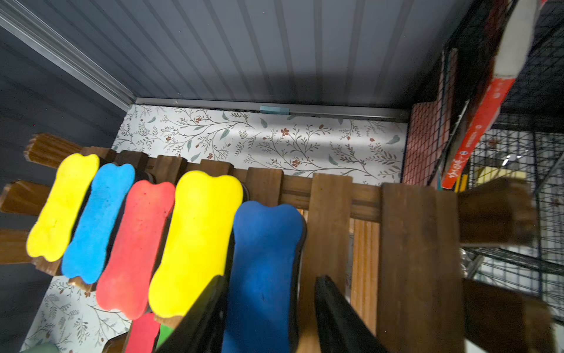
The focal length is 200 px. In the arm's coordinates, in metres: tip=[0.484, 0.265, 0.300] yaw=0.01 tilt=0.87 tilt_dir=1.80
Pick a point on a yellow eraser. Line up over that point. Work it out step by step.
Yellow eraser: pixel (50, 233)
Spot straight below the gripper: (274, 285)
Offset right in the picture ≈ -0.160 m
Offset up in the picture ≈ 0.025 m
Picture right, in the arm's axes = (cos(yaw), sin(yaw)) = (cos(0.01), sin(0.01)) = (1.000, 0.010)
Picture up, in the arm's axes = (-sin(yaw), cos(yaw)) = (-0.010, 1.000)
Move = offset right × picture right + offset up × picture up = -0.160 × (1.000, 0.010) + 0.025 × (-0.010, 1.000) = (-0.160, 0.023) m
Goal = tip + move = (0.484, 0.265) + (-0.160, 0.023) = (0.324, 0.288) m
Distance to move = √((-0.160)² + 0.023²) = 0.162 m
Lined up already (within 0.02 m)? 0.162 ≥ 0.02, so no
